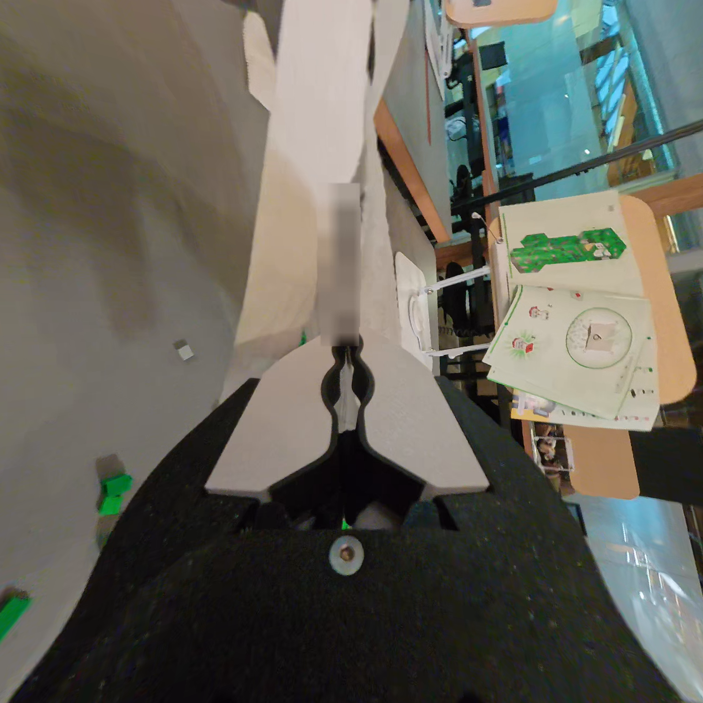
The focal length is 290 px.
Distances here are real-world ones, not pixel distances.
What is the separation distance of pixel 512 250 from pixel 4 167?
1.859 ft

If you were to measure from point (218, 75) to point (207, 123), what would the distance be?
52 mm

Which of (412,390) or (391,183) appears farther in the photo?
(391,183)

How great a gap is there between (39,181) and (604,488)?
185.7 cm

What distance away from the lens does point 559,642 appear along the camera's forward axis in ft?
0.13

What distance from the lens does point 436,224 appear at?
68.8cm

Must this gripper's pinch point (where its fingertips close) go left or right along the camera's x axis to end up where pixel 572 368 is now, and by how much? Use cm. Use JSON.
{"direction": "right", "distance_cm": 30.9}

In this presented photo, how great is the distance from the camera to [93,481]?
0.497 feet

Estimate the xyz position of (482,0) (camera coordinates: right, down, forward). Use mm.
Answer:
(291, -784, 658)

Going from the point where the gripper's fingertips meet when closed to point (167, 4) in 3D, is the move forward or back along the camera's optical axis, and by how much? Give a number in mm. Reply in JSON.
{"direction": "forward", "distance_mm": 69}

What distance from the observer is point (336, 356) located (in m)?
0.11

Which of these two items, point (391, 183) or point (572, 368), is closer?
point (572, 368)

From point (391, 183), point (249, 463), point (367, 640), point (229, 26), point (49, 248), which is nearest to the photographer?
point (367, 640)

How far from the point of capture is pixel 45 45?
153 millimetres

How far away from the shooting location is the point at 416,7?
0.69 metres

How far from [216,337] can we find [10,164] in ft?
0.41

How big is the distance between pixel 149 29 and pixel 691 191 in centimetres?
318.2

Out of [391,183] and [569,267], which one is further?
[391,183]

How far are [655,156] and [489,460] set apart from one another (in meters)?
5.67

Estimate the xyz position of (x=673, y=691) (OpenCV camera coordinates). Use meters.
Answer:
(0.044, 0.046, 0.040)

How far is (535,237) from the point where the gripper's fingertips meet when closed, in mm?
500

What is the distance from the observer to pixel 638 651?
0.141ft

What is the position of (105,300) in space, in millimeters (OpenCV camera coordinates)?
(-137, -28, 164)

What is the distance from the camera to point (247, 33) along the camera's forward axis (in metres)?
0.28

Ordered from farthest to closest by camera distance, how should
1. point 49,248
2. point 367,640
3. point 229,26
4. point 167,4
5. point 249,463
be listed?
point 229,26 > point 167,4 > point 49,248 > point 249,463 > point 367,640

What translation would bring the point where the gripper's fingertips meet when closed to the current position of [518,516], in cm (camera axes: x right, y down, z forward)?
(3.5, 4.2, -8.5)

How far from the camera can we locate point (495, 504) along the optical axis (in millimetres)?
61
